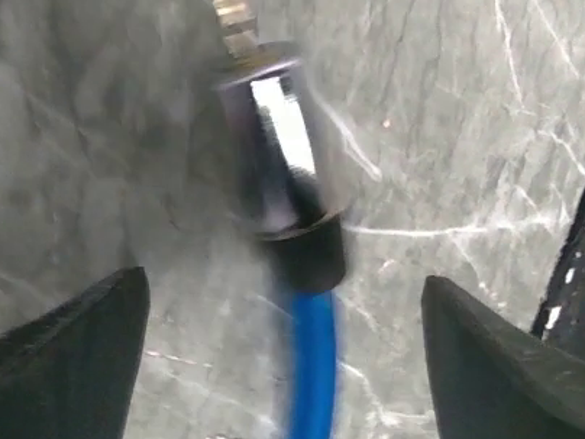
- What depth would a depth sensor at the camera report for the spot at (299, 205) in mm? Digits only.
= 143
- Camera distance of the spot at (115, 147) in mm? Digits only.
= 143
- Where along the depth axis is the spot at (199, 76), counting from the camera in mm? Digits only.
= 148
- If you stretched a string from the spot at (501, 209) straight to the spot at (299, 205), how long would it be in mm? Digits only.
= 105
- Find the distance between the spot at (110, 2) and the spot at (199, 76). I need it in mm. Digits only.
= 25
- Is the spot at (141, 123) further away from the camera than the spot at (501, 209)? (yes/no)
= No
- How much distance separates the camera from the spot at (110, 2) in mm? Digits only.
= 133
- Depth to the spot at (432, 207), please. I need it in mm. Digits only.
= 201
